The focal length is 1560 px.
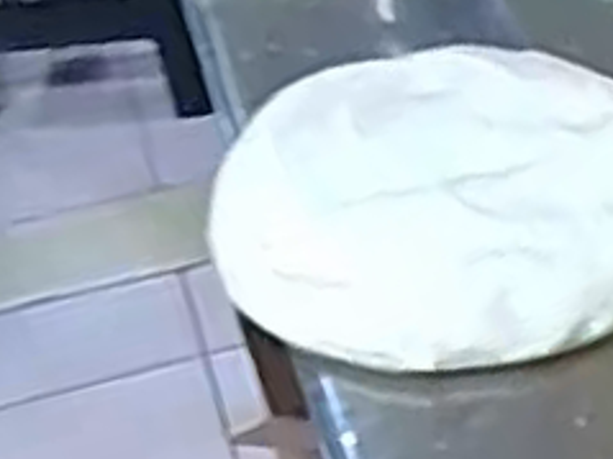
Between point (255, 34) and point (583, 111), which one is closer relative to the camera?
point (583, 111)

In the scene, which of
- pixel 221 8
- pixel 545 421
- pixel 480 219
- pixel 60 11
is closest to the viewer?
pixel 545 421

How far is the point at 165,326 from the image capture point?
174.9 cm

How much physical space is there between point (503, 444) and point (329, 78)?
0.731 feet

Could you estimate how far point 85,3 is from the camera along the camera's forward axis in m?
1.977

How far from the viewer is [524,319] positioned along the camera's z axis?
0.571 meters

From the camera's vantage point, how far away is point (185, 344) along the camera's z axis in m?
1.739

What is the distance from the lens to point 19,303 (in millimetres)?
1821

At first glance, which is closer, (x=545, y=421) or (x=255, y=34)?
(x=545, y=421)

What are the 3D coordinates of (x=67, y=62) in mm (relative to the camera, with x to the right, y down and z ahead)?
(-312, -219, 2109)

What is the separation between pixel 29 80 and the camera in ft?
7.147

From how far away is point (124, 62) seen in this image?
2.113 meters

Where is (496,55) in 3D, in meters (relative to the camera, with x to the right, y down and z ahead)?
(0.087, -0.080, 0.715)

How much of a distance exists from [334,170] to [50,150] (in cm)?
145.4

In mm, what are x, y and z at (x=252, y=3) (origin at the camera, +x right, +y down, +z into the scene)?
(-28, -122, 854)

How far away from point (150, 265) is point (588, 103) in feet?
3.809

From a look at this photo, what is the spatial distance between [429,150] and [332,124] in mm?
43

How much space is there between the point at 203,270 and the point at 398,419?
1181mm

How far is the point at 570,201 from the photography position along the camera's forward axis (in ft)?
2.014

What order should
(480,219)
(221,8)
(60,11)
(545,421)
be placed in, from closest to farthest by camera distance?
(545,421)
(480,219)
(221,8)
(60,11)

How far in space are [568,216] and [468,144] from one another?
0.072 m

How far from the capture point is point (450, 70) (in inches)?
27.80

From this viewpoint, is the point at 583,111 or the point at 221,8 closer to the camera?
the point at 583,111
